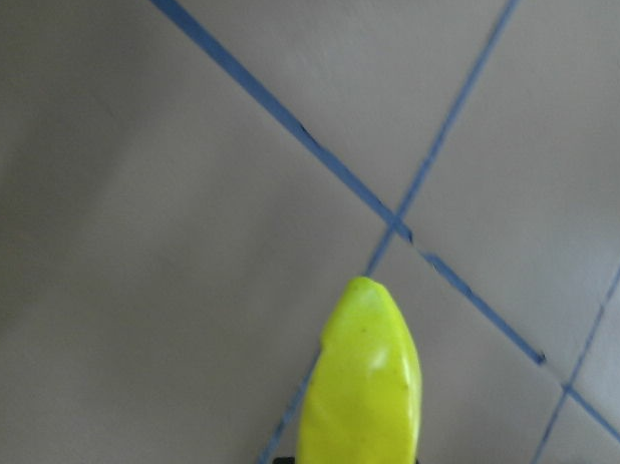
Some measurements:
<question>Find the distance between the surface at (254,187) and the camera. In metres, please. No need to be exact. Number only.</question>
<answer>0.30</answer>
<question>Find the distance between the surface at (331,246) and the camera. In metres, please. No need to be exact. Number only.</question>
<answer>0.34</answer>
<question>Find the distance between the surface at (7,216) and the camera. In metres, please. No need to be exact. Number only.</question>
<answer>0.23</answer>
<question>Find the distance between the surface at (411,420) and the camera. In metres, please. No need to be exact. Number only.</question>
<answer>0.12</answer>
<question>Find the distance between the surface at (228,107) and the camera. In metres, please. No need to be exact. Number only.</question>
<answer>0.28</answer>
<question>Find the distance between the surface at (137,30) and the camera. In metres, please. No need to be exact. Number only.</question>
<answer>0.24</answer>
